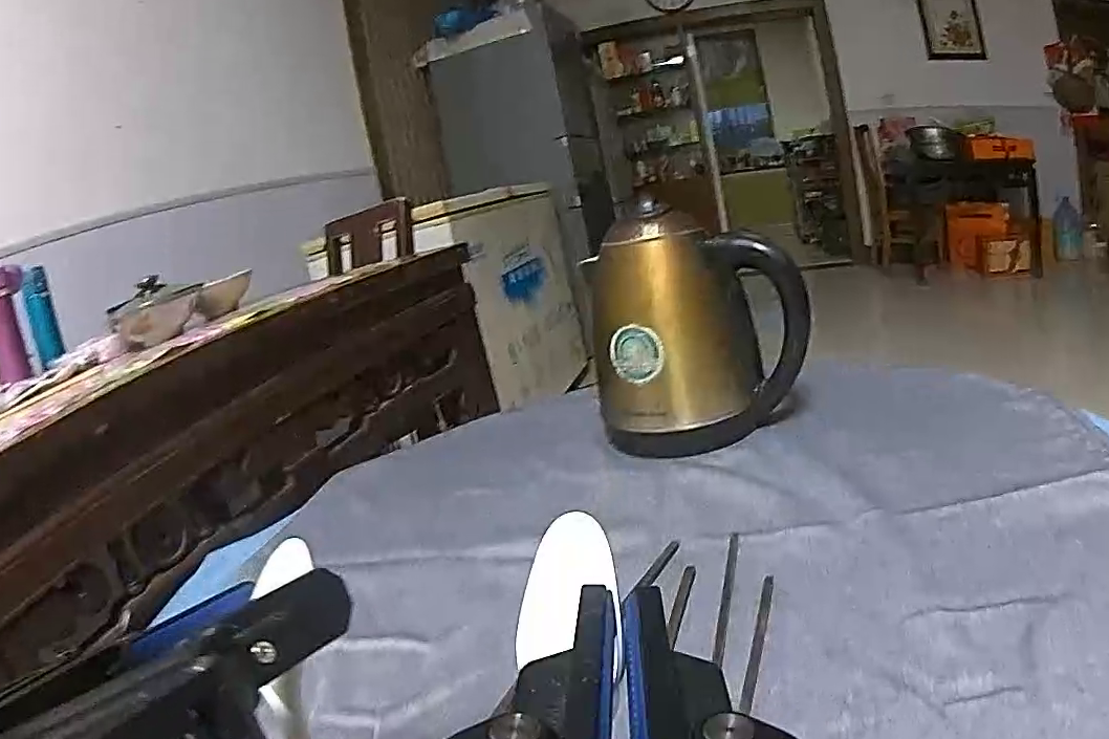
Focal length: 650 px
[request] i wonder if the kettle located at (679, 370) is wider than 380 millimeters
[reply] No.
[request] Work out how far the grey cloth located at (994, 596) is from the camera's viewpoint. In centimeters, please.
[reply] Maybe 32.5 centimeters.
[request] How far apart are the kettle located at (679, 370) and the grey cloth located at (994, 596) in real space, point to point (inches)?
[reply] I get 12.9 inches.
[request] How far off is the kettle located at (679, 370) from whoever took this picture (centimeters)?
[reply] Roughly 56.1 centimeters.
